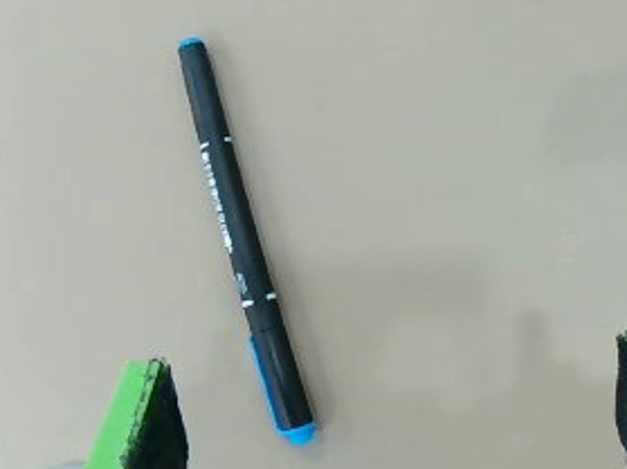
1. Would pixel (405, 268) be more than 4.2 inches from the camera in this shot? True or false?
True
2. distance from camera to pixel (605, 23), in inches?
9.1
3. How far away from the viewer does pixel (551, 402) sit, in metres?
0.236
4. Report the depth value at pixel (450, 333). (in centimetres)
24.2
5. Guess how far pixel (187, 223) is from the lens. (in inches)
10.3
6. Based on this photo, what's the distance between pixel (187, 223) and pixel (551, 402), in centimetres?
12.7
